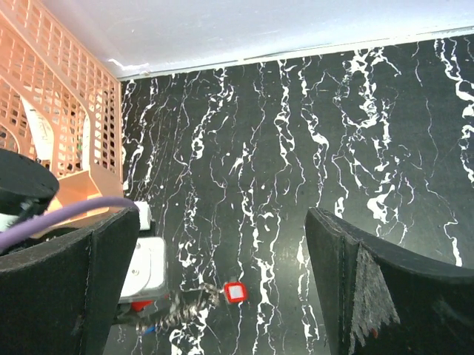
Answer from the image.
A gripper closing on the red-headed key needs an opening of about 4 centimeters.
